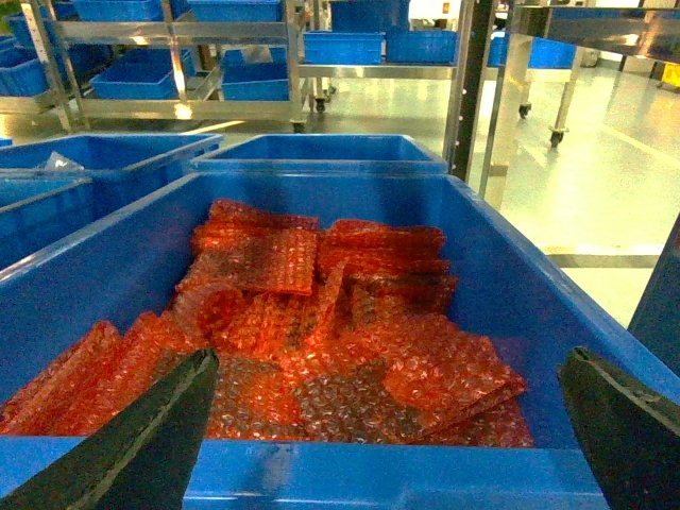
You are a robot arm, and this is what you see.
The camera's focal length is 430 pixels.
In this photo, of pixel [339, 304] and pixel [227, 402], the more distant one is pixel [339, 304].
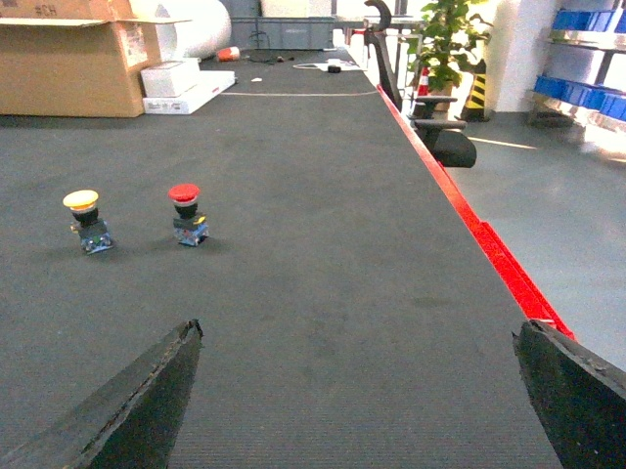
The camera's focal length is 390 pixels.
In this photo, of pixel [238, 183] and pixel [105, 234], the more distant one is pixel [238, 183].
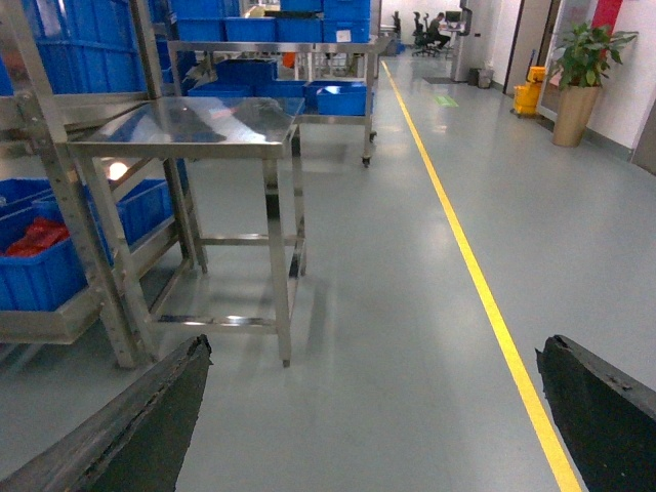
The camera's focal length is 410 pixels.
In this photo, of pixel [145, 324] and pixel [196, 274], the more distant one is pixel [196, 274].
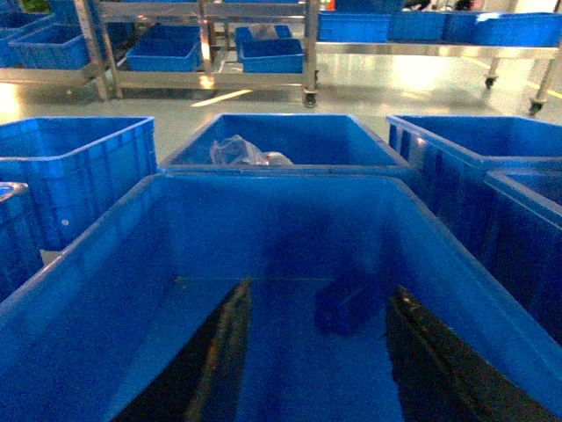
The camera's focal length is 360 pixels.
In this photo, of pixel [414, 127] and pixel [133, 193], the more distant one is pixel [414, 127].
